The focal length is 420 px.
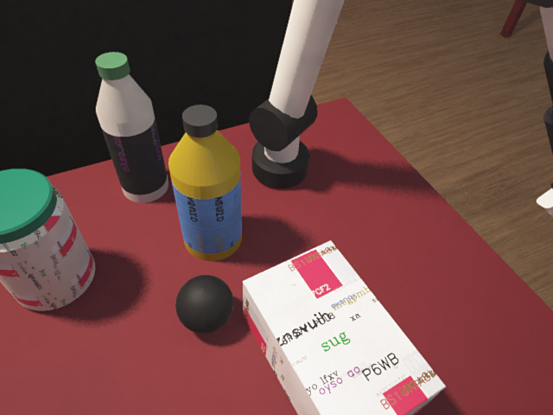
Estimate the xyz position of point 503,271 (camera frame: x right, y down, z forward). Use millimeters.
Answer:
(265, 75, 494)

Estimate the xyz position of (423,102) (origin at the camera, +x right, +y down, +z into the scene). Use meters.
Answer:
(0.811, -0.578, 2.330)

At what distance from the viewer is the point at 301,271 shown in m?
0.396

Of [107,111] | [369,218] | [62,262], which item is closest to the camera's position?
[62,262]

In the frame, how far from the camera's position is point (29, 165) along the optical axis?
78.8cm

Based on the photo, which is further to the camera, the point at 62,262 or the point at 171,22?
the point at 171,22

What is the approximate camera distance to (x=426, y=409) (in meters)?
0.391

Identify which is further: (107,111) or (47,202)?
(107,111)

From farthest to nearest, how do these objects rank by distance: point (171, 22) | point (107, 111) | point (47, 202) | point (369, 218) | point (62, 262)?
point (171, 22) > point (369, 218) > point (107, 111) > point (62, 262) > point (47, 202)

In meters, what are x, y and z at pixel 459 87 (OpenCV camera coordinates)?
(1.054, -0.690, 2.440)

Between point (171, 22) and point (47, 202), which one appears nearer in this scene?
point (47, 202)

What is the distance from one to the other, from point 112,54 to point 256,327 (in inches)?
12.04

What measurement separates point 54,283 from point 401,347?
324 mm

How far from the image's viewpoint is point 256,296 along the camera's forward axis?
1.236 feet

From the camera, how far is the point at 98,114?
446 mm

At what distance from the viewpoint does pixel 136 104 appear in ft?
1.446

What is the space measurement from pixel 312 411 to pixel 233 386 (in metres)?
0.092

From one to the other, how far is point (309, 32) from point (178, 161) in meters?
0.172

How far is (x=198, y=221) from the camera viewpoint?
1.412ft

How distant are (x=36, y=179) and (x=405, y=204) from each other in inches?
16.67

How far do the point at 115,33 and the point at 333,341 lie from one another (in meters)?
0.604

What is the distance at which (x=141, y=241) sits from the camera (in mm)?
497

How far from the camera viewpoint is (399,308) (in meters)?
0.457
